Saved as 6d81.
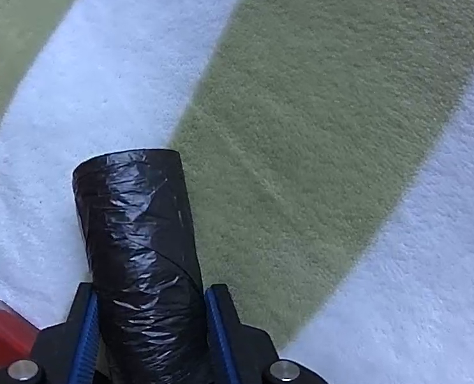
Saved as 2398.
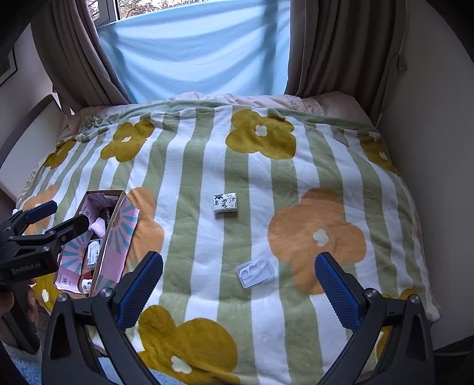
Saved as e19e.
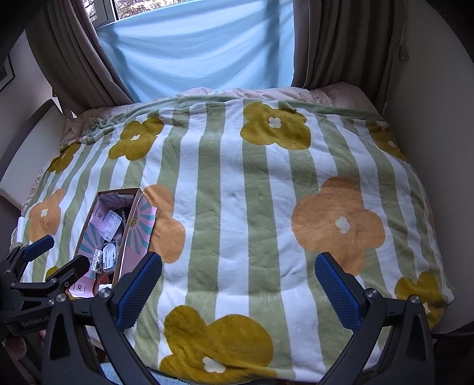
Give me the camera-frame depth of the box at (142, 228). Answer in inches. about 16.4 inches
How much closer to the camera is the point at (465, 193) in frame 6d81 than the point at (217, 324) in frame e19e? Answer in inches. 8.4 inches
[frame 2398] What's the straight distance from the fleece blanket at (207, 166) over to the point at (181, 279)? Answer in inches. about 13.0 inches
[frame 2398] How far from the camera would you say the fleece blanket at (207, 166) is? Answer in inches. about 21.1 inches
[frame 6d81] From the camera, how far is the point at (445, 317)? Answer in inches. about 3.6 inches
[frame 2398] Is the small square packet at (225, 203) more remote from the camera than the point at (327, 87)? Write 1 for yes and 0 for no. 0
